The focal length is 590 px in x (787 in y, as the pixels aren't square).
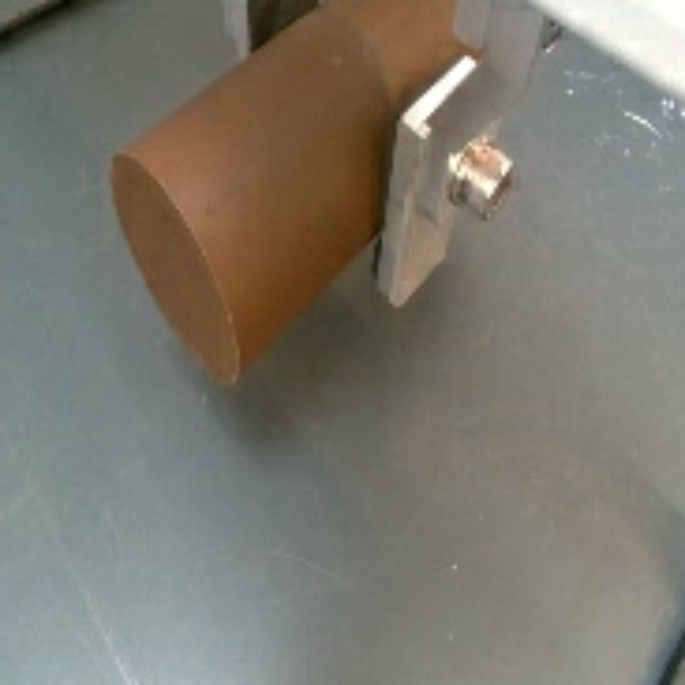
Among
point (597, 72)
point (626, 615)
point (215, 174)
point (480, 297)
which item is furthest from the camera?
point (597, 72)

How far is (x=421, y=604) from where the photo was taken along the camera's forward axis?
0.435ft

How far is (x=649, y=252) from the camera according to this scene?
0.603ft

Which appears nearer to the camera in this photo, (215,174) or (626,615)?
(215,174)

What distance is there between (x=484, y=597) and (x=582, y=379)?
0.055 m

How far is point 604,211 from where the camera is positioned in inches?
7.50

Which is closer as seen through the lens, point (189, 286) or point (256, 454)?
point (189, 286)

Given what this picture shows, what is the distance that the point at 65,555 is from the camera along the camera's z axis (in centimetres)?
13.1

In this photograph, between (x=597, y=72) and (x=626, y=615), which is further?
(x=597, y=72)

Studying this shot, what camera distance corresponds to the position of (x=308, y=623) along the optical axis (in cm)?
12.9

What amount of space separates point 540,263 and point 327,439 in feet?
0.258

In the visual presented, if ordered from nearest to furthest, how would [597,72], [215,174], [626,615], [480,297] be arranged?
[215,174] < [626,615] < [480,297] < [597,72]

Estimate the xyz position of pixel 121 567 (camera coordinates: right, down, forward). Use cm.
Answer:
(-5.0, 3.8, 13.1)

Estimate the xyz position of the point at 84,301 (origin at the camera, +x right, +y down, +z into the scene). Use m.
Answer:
(-0.074, -0.009, 0.162)

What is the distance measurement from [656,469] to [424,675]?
7.2 centimetres

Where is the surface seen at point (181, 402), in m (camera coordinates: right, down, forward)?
(-0.042, 0.012, 0.150)

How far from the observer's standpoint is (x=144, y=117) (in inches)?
7.78

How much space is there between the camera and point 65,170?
0.184m

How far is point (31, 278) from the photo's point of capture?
0.539ft

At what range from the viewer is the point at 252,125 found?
11.2 cm

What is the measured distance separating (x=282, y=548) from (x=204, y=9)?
16.9 cm

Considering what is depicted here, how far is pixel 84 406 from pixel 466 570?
0.099 meters

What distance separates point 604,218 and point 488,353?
0.194 feet
